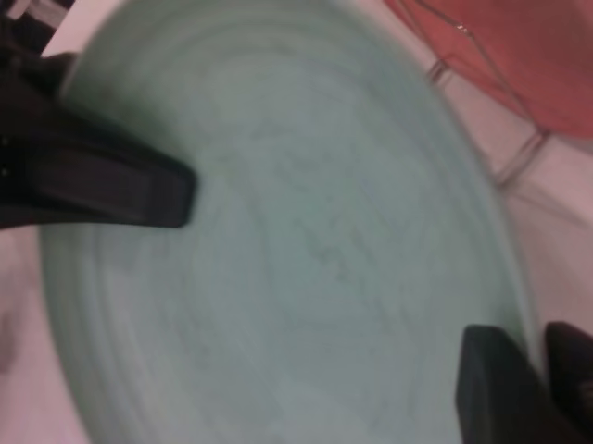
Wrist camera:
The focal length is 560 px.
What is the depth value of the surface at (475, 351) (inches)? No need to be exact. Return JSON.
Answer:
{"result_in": 4}
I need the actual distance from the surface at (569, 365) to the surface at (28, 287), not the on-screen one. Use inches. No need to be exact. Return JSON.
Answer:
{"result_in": 23}
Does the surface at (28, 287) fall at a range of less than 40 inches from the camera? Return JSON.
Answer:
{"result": true}
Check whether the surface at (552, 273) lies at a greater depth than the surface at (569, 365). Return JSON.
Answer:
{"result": true}
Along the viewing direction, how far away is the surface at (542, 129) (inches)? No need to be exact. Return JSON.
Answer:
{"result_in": 13}
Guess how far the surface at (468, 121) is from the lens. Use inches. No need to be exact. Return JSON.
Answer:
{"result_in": 14}
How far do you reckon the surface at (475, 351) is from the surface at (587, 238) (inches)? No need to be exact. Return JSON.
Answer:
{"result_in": 8}
